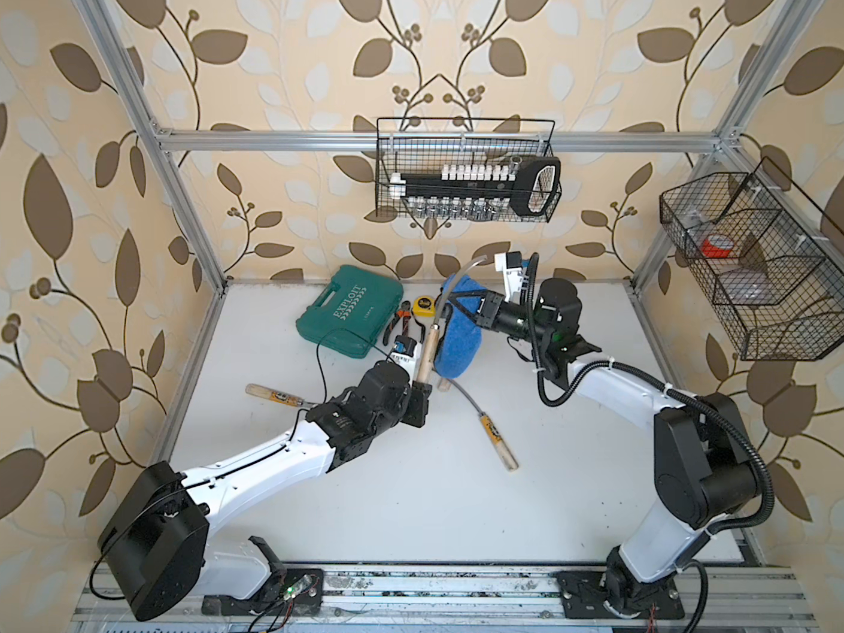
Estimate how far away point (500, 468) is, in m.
0.899
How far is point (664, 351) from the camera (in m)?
1.140
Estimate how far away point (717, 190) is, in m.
0.950
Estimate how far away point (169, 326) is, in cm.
102.1
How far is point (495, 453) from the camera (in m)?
0.920
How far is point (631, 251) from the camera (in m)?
1.184
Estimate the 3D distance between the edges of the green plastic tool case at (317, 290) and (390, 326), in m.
0.224
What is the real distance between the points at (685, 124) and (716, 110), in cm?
5.7
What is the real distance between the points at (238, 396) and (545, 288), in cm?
70.7
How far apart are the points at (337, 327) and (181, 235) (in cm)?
45.5
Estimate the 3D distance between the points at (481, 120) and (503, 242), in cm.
33.4
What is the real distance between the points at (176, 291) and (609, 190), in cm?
106.9
